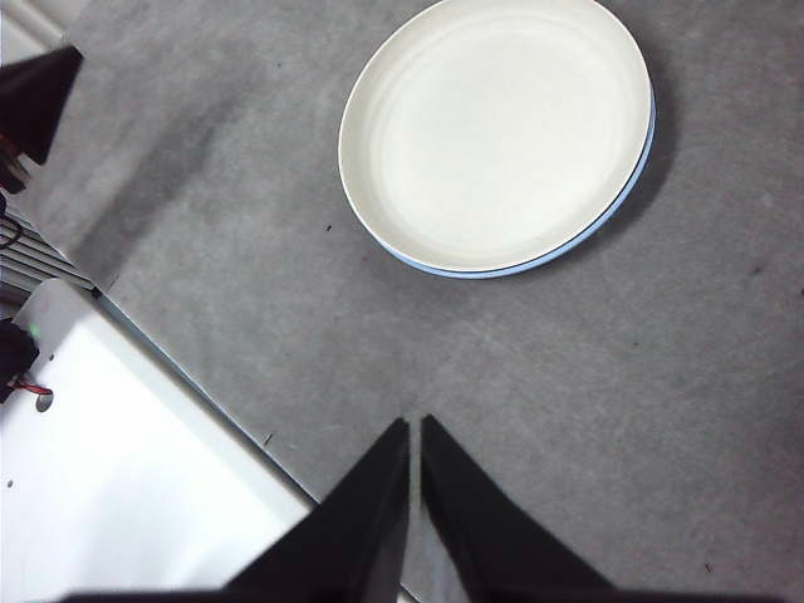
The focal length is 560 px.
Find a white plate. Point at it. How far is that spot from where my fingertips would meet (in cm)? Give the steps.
Where the fingertips would meet: at (416, 435), depth ≈ 12.3 cm
White plate: at (498, 122), depth ≈ 39.2 cm
Ahead = object depth − fingertip depth = 39.2 − 12.3 = 26.9 cm
Right of the fingertips ≈ 5.9 cm
Down from the fingertips ≈ -15.2 cm
Total distance = √(ahead² + right² + down²) = √(26.9² + 5.9² + (-15.2)²) = 31.5 cm
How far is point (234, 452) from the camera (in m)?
0.390
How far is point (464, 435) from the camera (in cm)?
33.7
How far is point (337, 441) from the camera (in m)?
0.365
